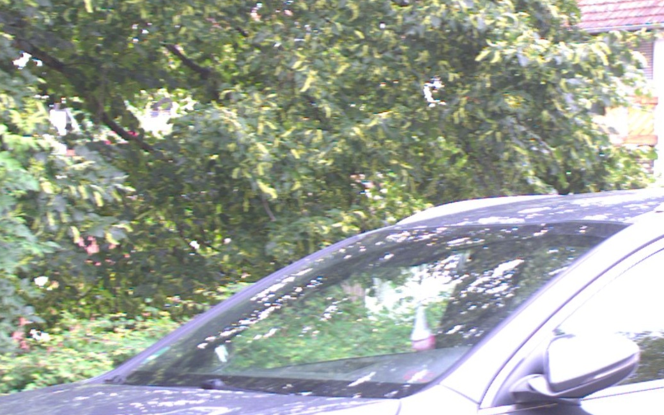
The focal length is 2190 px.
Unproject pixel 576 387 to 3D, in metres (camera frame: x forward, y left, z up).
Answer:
(4.68, -0.52, -0.38)

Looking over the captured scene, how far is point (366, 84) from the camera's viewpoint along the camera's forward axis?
959 cm

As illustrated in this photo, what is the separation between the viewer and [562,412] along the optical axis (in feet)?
15.2

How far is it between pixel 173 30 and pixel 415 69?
1.09 meters

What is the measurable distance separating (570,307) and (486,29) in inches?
174

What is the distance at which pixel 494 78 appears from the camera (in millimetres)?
9956

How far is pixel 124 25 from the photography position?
9.57 meters

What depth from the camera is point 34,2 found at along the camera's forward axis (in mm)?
8274

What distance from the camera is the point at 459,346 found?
639cm

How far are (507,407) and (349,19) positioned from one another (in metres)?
5.25

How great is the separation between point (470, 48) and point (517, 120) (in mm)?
573

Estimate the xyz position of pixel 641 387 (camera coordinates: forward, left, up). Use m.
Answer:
(4.71, -0.67, -0.38)

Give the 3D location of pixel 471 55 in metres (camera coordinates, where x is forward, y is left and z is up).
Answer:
(9.70, -0.62, 0.67)

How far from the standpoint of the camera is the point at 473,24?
9414 mm

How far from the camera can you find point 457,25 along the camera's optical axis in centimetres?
945

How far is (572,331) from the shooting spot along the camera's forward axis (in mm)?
4825
